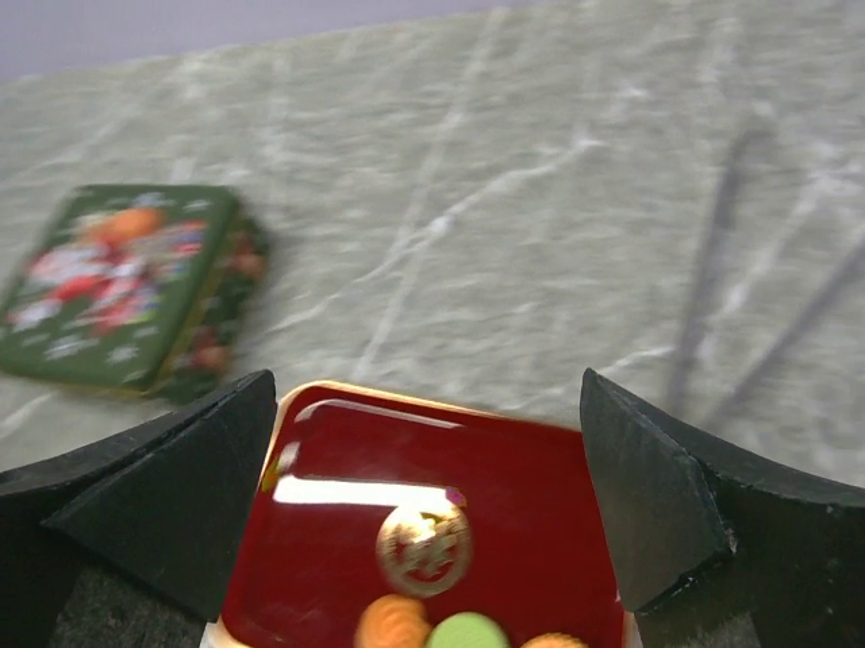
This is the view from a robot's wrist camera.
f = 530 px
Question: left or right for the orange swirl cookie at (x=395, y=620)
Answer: left

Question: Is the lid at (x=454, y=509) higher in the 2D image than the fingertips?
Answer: no

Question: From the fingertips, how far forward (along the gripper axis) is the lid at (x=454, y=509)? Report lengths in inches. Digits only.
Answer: 1.5

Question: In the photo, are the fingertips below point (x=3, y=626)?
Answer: no

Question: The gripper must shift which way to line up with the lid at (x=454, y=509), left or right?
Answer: right

